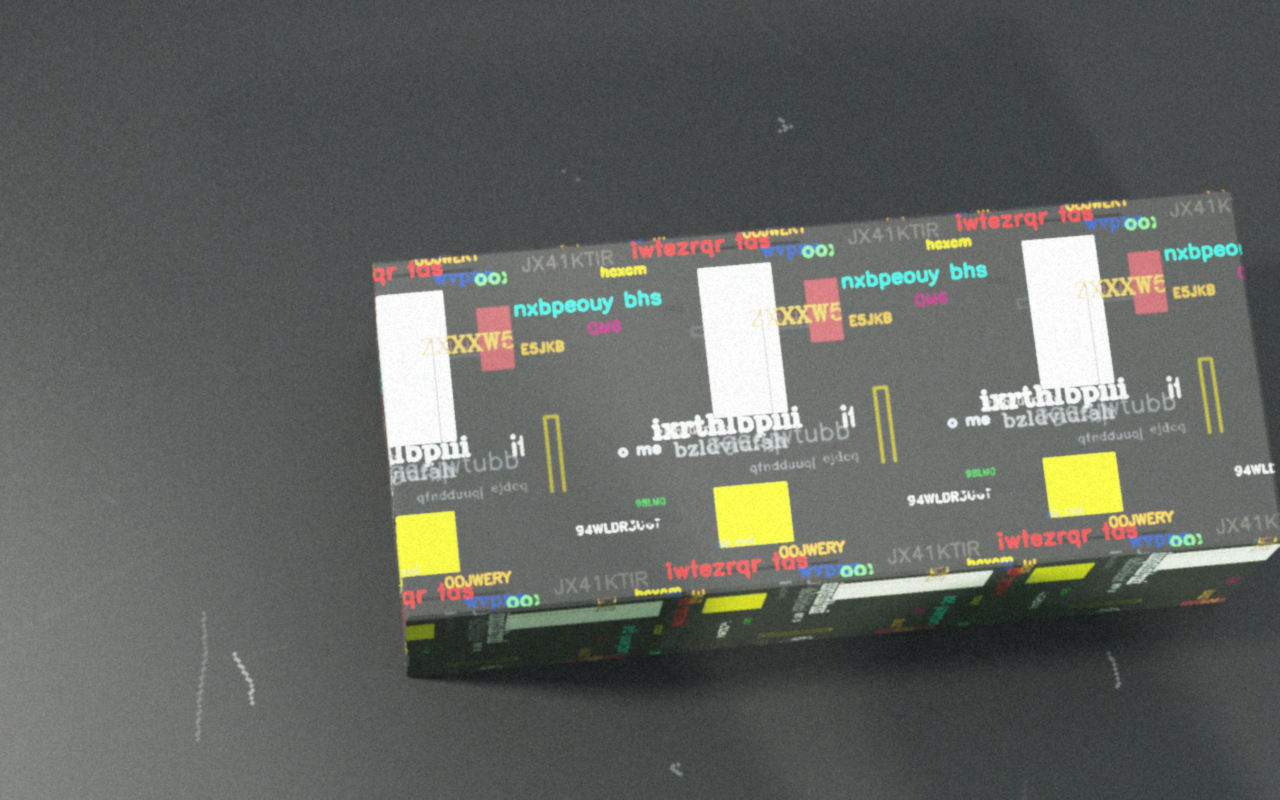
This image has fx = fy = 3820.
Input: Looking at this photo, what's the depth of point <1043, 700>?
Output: Maybe 85.1 cm.
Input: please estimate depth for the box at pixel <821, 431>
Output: Roughly 79.7 cm from the viewpoint.
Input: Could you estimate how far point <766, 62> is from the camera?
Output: 88.6 cm.
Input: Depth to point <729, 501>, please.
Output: Looks like 79.2 cm.
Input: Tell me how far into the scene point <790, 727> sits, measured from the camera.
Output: Somewhere near 84.7 cm.
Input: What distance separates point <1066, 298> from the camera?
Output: Somewhere near 80.7 cm.
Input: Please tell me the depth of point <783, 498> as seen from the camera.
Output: It's roughly 79.3 cm from the lens.
